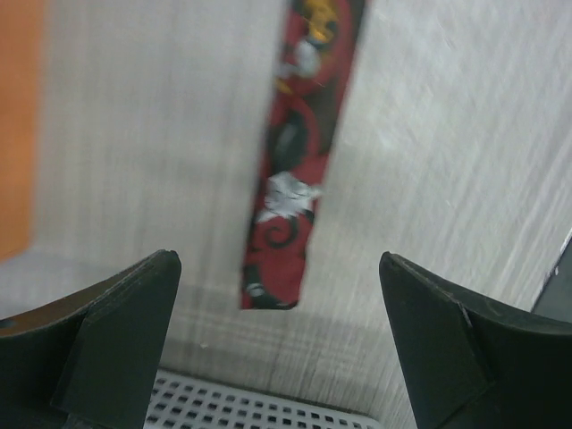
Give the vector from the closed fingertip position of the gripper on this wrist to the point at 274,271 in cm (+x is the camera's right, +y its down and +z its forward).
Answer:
(-0.4, 1.3, 5.4)

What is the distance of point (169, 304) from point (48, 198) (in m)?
0.165

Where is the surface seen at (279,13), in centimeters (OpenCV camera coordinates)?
(-0.4, -11.6, 19.9)

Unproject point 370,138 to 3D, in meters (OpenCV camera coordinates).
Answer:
(0.051, -0.048, 0.215)

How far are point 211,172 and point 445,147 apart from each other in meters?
0.147

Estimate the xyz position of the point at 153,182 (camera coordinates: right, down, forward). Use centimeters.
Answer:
(-8.9, -2.2, 23.3)

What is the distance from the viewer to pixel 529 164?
21.2cm

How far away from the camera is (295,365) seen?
0.265 metres

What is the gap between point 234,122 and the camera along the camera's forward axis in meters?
0.218

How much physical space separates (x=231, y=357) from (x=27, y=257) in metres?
0.169

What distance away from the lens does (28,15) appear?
0.645 feet

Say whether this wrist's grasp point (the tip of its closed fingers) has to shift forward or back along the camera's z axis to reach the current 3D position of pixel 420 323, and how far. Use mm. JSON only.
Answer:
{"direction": "back", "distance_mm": 42}

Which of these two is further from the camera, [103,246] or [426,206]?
[103,246]

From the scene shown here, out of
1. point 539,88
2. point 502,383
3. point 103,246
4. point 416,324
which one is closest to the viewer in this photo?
point 502,383

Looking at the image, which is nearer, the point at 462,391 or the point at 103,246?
the point at 462,391

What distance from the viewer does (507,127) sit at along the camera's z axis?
0.680 ft

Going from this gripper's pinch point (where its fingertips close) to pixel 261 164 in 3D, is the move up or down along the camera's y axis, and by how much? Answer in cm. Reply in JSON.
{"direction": "up", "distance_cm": 5.1}

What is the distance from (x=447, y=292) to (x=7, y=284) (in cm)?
30.8

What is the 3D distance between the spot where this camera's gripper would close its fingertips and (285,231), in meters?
0.058

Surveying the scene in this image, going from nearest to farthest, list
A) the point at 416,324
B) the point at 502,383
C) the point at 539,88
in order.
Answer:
the point at 502,383, the point at 416,324, the point at 539,88

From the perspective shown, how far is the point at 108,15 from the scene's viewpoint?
20.5 centimetres

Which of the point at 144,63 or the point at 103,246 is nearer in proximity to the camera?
the point at 144,63

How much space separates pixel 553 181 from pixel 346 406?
21.5cm

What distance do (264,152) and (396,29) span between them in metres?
0.103

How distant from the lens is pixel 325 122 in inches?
7.79

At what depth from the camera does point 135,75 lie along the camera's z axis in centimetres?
21.4

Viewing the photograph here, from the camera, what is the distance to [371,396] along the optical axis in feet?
0.881
